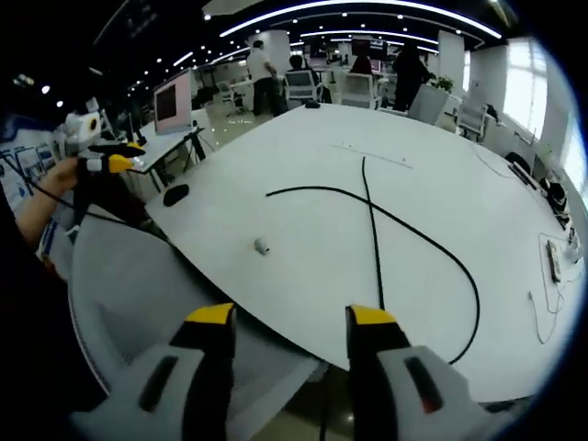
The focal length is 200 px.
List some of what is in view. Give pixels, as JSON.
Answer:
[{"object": "cable", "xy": [372, 220]}]

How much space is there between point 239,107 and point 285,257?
16.360 feet

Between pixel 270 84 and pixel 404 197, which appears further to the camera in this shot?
pixel 270 84

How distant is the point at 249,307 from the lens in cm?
29.7

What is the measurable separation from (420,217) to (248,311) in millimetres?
406

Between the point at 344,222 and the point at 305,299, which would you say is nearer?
the point at 305,299

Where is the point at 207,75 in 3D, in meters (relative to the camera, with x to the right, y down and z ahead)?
(-2.349, -4.008, 3.759)

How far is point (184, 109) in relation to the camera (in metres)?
0.55

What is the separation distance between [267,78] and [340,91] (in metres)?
1.70

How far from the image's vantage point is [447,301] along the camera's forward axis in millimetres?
238

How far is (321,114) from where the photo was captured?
92.4 cm

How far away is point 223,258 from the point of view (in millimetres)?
373

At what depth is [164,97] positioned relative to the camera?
57.3cm

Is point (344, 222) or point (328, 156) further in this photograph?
point (328, 156)

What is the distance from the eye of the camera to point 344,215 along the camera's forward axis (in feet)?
1.34

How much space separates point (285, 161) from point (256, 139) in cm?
27.2

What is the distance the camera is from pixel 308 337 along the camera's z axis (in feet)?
0.83

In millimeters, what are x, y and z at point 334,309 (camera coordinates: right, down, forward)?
(65, 135, 278)
